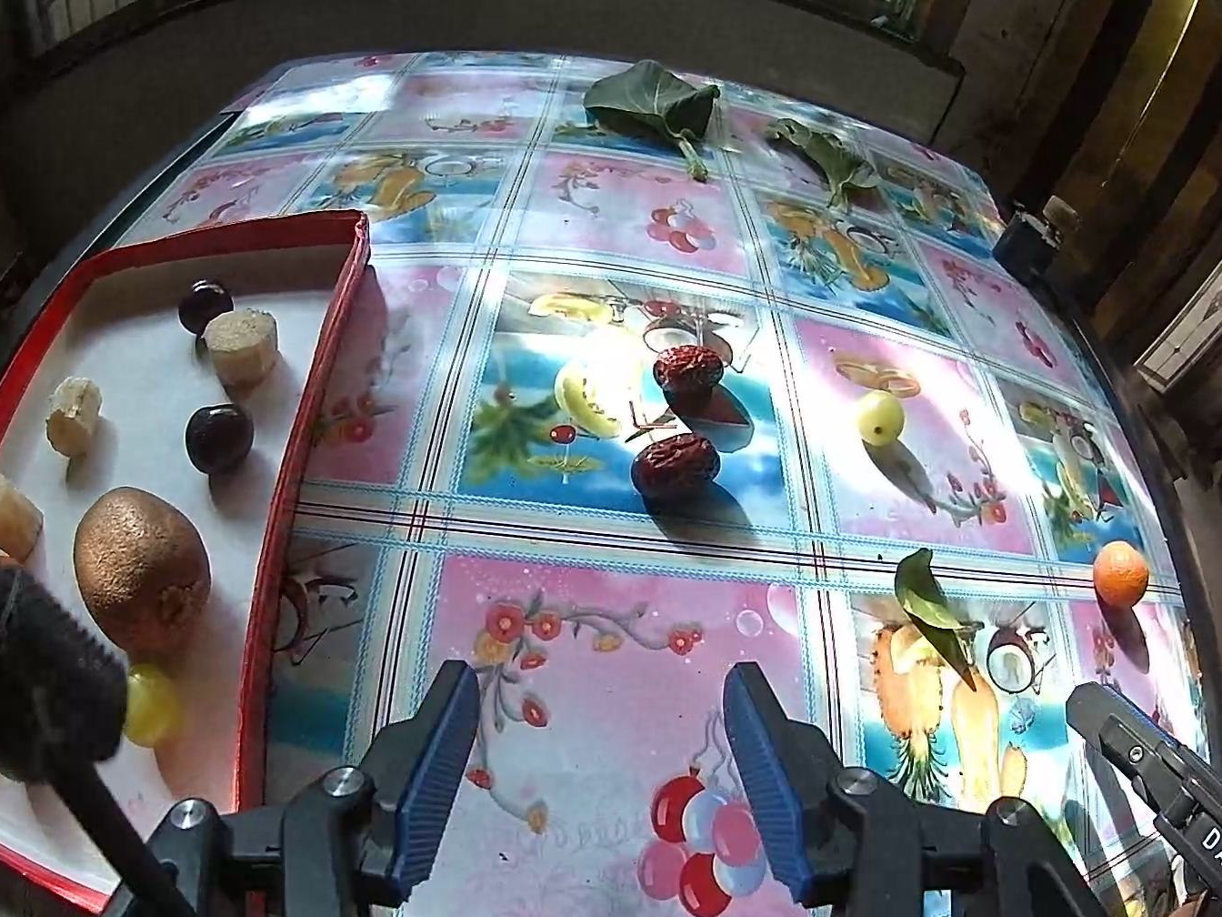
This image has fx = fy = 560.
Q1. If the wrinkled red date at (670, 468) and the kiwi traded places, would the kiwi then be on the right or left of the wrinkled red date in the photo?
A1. Right

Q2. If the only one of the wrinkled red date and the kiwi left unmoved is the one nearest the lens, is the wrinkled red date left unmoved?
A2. No

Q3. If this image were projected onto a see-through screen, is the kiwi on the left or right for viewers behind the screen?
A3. Right

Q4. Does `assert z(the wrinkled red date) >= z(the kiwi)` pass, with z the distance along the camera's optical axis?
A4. Yes

